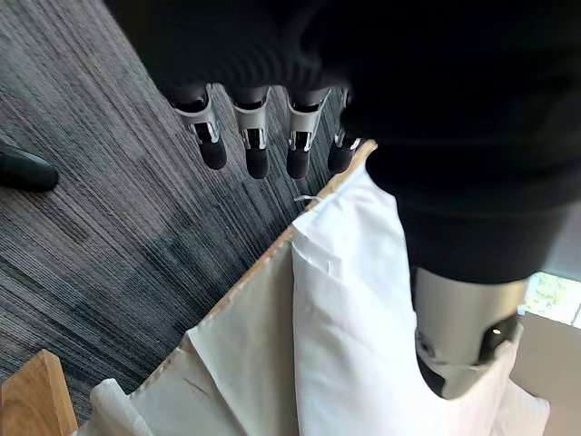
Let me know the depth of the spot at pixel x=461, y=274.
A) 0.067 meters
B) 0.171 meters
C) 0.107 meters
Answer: A
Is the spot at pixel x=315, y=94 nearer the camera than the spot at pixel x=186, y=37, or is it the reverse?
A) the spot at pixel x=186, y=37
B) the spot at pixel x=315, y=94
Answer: A
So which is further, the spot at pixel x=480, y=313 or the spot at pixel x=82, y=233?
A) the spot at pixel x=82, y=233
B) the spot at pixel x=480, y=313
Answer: A
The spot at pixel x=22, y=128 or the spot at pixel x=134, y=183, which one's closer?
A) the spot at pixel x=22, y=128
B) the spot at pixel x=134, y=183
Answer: A
